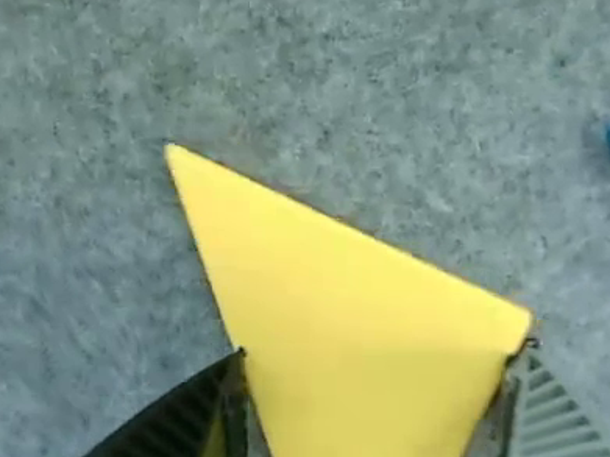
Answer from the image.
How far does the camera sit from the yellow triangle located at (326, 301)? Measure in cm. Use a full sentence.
The yellow triangle located at (326, 301) lies at roughly 12.0 centimeters from the camera.

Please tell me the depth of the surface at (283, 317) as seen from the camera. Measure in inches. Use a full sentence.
Measured from the camera, the surface at (283, 317) is 4.8 inches away.

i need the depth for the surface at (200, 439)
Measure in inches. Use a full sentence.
The surface at (200, 439) lies at roughly 4.1 inches from the camera.

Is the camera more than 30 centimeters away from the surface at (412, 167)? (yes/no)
No

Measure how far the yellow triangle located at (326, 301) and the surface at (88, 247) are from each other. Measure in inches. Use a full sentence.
A string stretched from the yellow triangle located at (326, 301) to the surface at (88, 247) would measure 1.8 inches.

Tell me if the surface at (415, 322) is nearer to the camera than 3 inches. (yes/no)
No

